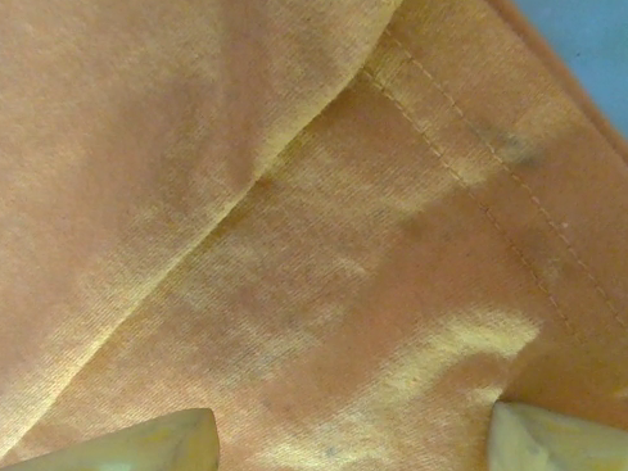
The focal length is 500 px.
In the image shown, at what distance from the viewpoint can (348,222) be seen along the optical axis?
0.090m

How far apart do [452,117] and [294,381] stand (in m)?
0.060

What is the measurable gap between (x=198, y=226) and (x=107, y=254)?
0.94 inches

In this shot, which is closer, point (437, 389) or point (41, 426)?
point (437, 389)

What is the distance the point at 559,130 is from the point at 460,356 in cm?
4.3

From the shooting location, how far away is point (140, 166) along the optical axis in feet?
0.330

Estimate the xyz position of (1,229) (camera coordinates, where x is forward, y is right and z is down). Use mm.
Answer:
(117, -70, -1)

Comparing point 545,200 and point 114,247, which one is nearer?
point 545,200

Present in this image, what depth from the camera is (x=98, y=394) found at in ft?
0.397

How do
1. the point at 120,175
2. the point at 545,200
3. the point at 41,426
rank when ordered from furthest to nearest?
1. the point at 41,426
2. the point at 120,175
3. the point at 545,200

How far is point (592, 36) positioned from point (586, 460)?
61 mm

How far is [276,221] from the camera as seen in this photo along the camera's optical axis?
9.4cm

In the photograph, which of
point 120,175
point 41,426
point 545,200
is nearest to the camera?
point 545,200

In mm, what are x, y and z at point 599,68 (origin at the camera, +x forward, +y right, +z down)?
(70, 42, -25)

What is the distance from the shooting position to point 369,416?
3.89 inches

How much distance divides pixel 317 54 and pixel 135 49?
0.117ft

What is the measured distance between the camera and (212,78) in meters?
0.091

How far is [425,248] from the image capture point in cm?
8.6

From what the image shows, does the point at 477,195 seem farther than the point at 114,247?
No

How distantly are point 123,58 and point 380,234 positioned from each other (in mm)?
58

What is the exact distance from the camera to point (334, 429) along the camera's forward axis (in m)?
0.102

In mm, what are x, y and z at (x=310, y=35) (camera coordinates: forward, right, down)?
(83, -1, -33)

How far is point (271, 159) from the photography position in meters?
0.091
